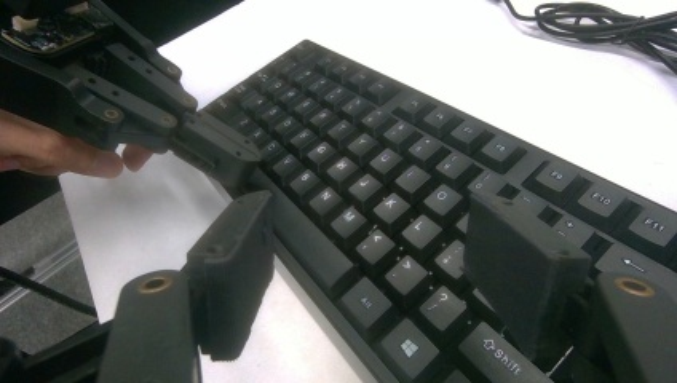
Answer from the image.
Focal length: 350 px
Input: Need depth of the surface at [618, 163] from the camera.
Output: 175 millimeters
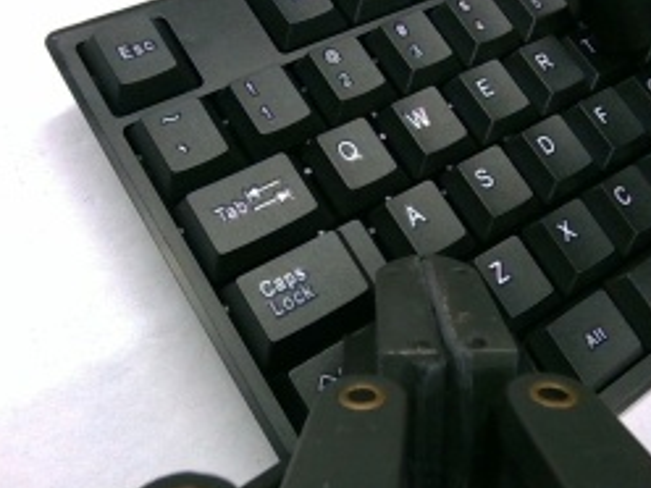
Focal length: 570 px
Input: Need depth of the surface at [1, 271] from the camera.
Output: 121 millimeters
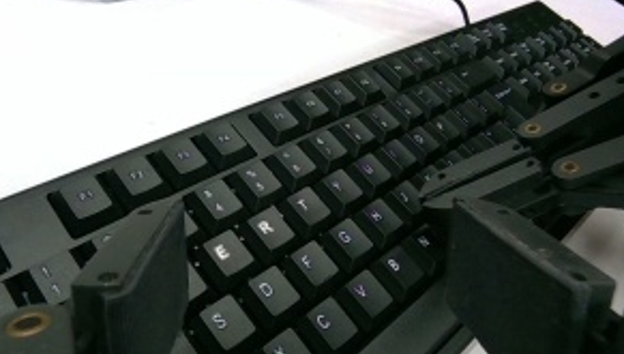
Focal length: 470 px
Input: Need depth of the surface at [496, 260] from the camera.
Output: 86 millimeters
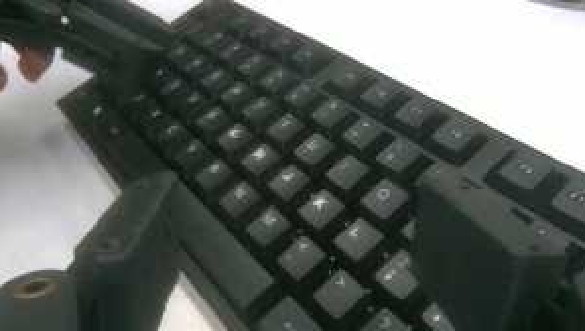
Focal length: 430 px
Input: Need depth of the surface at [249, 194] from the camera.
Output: 175 millimeters
